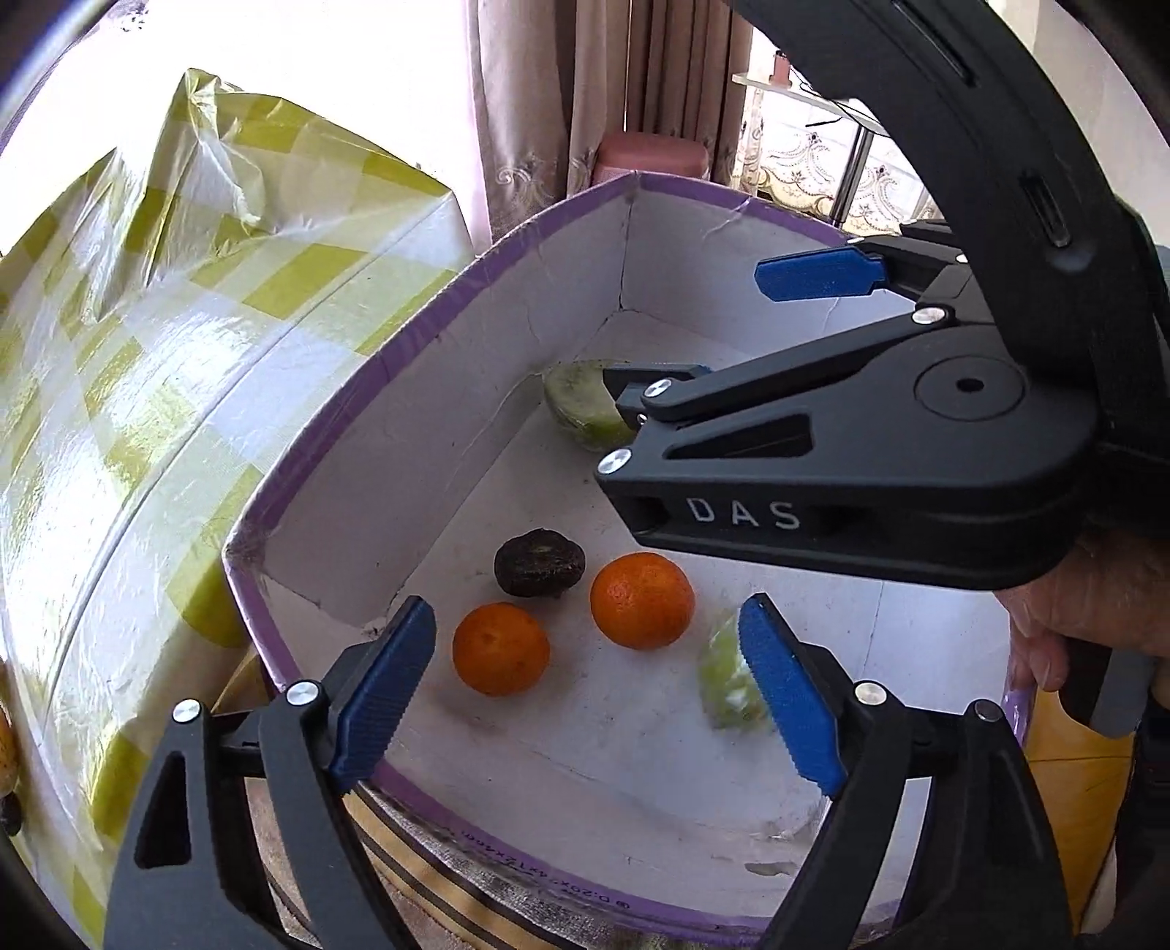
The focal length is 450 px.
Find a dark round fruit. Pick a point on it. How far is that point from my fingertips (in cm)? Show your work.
Where the fingertips would meet: pixel (586, 602), depth ≈ 13.1 cm
Dark round fruit: pixel (538, 562), depth ≈ 19.9 cm
Forward = object depth - fingertip depth = 19.9 - 13.1 = 6.8 cm
Right of the fingertips ≈ -2.2 cm
Down from the fingertips ≈ 0.0 cm
Total distance = √(forward² + right² + down²) = √(6.8² + (-2.2)² + 0.0²) = 7.1 cm
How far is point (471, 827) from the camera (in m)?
0.078
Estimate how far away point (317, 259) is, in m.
0.189
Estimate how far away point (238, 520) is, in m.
0.103
